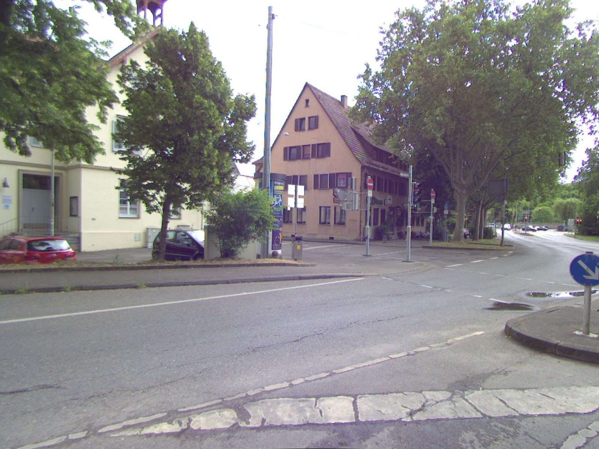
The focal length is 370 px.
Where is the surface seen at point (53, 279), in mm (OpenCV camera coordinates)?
(-5182, 1114, 8094)

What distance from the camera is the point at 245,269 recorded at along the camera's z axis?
10216mm

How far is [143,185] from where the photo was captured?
11.4 m

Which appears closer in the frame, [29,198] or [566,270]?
[566,270]

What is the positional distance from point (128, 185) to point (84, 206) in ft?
40.3

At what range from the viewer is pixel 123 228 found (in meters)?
22.7

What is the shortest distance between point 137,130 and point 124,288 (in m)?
4.45

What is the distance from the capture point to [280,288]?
844cm

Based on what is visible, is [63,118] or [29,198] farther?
[29,198]

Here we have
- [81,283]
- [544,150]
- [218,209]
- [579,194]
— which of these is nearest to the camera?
[81,283]

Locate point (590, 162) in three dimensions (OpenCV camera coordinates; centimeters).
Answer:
(5894, -1209, 7143)

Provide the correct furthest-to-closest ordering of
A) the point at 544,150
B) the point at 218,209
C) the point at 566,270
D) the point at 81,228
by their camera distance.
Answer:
the point at 544,150 > the point at 81,228 > the point at 218,209 > the point at 566,270

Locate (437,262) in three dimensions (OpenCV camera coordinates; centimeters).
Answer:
(589, 154, 1538)

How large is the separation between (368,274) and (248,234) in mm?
4286

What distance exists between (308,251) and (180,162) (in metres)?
11.4

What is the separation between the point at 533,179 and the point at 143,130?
1668 inches

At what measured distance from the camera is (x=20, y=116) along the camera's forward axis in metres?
12.5

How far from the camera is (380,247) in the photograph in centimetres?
2318

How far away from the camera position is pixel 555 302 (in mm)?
6701

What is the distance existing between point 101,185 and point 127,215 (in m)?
2.18

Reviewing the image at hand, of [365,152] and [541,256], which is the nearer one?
[541,256]

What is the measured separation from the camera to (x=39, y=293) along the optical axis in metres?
7.27

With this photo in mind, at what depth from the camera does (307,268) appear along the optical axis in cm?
1091
